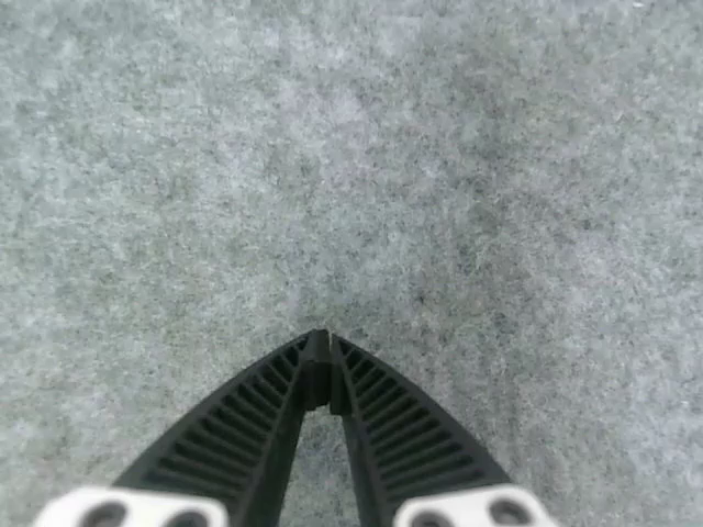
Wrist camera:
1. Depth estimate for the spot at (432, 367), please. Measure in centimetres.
Approx. 14.0 centimetres
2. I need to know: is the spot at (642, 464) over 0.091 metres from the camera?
Yes
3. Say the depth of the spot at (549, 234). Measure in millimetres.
Approx. 148 millimetres
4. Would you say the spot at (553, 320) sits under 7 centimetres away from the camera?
No
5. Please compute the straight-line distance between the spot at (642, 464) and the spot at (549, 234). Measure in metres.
Approx. 0.070 metres
